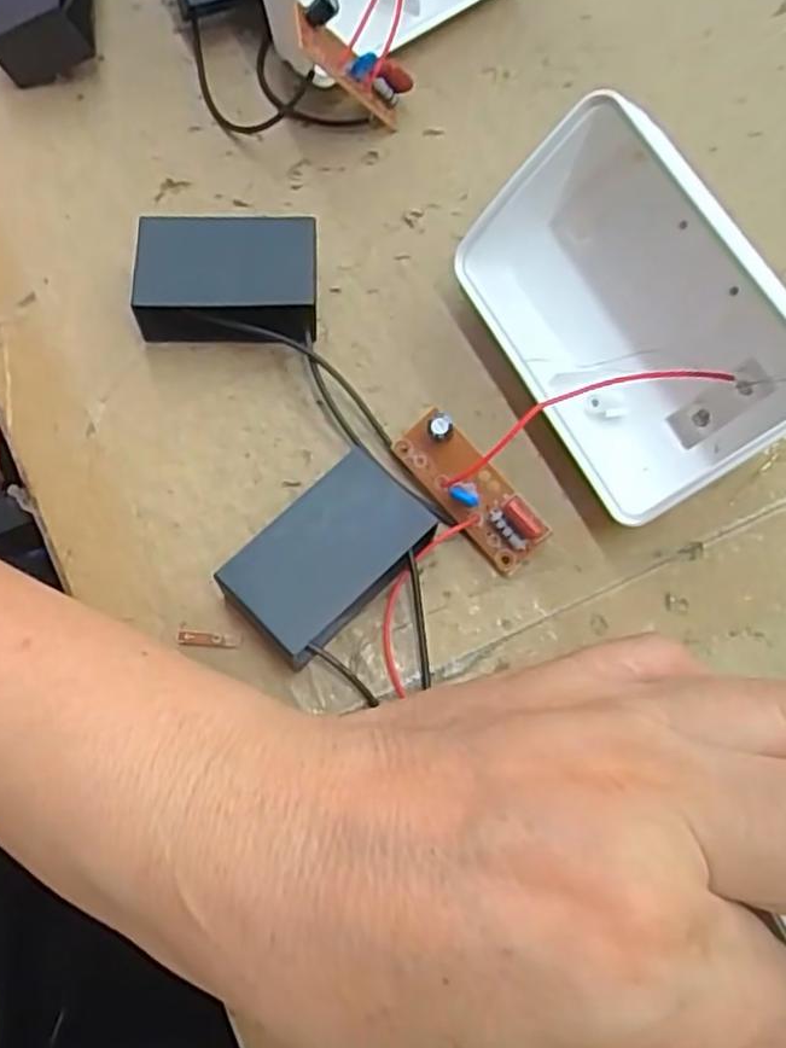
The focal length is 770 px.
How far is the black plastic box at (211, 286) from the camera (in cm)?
21.1
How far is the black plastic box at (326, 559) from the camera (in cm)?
19.0
